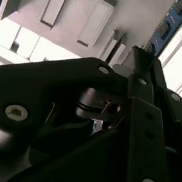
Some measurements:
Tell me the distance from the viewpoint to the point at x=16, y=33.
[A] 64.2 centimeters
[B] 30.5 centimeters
B
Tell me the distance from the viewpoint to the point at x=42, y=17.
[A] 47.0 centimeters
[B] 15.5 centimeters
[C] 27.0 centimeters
C
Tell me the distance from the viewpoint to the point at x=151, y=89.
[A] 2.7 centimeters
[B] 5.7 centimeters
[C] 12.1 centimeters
C
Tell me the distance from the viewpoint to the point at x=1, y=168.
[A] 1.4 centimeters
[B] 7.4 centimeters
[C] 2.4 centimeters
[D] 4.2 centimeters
B
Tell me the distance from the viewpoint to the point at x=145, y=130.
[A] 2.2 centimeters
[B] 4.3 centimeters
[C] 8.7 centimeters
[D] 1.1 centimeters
C
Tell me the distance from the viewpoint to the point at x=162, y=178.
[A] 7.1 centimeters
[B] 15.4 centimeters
A
